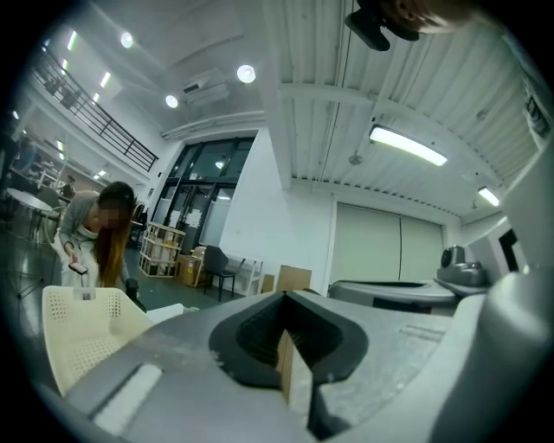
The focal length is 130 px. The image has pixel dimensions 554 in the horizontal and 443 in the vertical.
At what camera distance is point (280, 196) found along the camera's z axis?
283.6 centimetres

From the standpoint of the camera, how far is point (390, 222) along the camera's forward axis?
2576mm

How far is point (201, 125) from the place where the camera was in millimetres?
3552

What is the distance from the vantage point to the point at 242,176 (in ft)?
10.126

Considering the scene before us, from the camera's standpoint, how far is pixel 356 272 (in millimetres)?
2429

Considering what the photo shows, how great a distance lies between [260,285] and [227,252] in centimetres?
101.6

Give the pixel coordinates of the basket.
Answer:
(87,338)

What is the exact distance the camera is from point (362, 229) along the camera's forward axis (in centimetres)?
261.7

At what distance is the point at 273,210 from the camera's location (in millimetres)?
2780

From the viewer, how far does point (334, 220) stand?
2.559 meters

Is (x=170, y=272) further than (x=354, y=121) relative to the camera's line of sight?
Yes

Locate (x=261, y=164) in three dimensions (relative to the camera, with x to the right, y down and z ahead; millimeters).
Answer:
(-496, -1561, 3105)

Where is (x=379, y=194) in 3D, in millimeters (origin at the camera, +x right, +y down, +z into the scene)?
(2186, -721, 2480)

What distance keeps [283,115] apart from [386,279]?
11.506ft

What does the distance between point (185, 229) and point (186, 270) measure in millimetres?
1876

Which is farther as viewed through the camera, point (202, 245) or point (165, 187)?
point (165, 187)

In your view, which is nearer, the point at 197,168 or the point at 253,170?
the point at 253,170

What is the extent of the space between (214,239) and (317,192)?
2.748m
